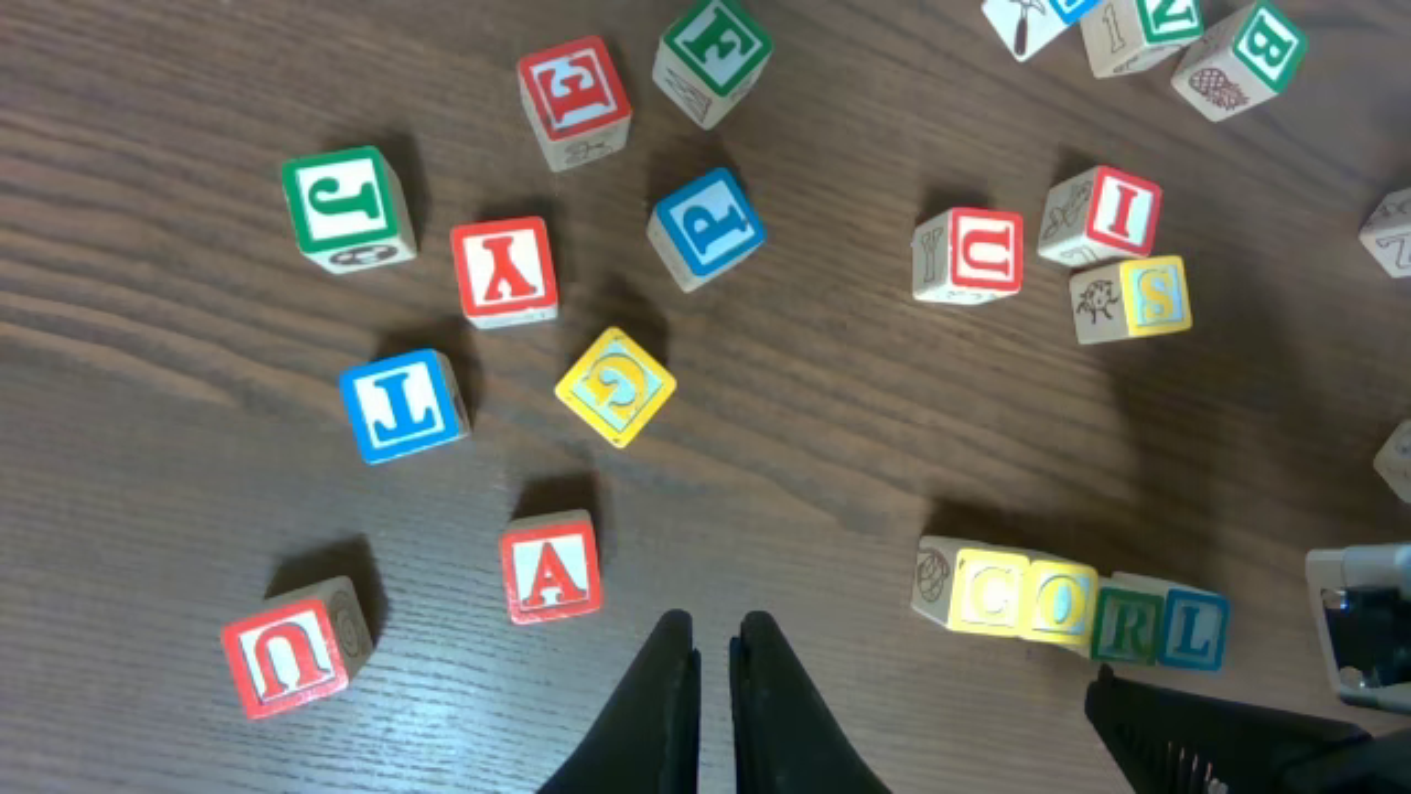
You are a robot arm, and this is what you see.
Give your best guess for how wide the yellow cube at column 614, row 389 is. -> The yellow cube at column 614, row 389: about 3.0 centimeters.
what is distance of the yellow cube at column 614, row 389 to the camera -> Close to 23.7 centimeters.
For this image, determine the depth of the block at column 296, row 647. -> It's 21.6 centimeters away.
